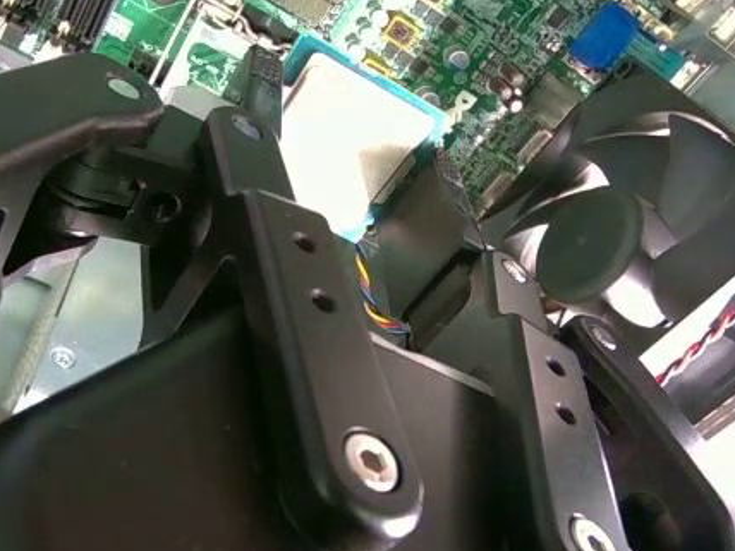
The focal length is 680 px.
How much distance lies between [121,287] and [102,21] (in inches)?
4.13

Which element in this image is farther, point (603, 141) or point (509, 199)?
point (509, 199)

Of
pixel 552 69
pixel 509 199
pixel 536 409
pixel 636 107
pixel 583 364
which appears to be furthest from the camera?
pixel 552 69

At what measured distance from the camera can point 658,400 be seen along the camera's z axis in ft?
0.406

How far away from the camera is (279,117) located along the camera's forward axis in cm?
12.4

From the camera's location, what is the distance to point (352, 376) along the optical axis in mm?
76

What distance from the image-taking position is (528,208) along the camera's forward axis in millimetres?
243

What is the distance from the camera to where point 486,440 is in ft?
0.300

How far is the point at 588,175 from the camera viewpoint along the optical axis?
234 millimetres

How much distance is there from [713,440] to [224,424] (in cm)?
13.6

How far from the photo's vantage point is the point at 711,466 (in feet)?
0.371

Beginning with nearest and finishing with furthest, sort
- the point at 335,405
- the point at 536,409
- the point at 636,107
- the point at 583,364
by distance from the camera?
the point at 335,405, the point at 536,409, the point at 583,364, the point at 636,107

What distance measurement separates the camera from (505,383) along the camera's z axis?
3.94 inches

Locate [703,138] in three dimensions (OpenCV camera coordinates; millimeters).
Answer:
(89, -37, 189)

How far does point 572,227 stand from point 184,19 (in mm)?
154

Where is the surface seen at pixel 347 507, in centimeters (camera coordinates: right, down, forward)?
(-0.2, 2.1, 6.2)

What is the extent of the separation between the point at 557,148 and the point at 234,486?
7.76 inches

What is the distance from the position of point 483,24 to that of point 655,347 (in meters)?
0.148

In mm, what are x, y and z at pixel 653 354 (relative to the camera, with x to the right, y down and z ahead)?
(65, 18, 163)

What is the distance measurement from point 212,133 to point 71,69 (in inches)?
0.93

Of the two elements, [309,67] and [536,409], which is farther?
[309,67]

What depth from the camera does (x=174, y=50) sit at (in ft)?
0.815
